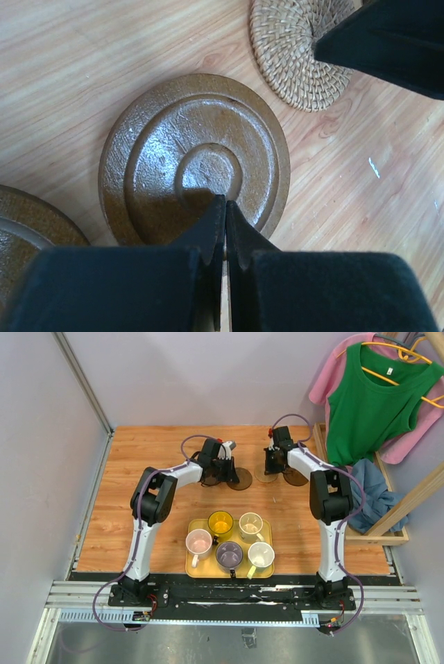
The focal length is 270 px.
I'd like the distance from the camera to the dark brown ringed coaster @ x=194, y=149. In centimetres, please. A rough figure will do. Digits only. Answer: 14
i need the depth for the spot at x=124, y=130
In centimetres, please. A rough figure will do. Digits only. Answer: 12
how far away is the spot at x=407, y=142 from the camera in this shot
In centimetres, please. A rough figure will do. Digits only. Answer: 27
